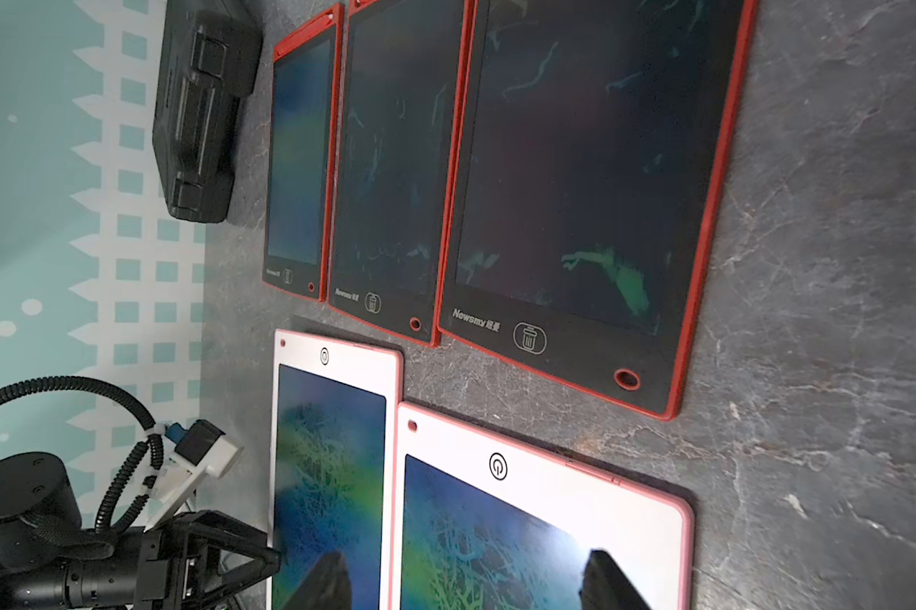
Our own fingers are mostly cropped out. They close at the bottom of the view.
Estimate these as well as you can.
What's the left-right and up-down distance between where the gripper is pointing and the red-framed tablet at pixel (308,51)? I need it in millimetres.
left 144mm, up 93mm
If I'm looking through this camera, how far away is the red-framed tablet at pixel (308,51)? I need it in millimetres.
426mm
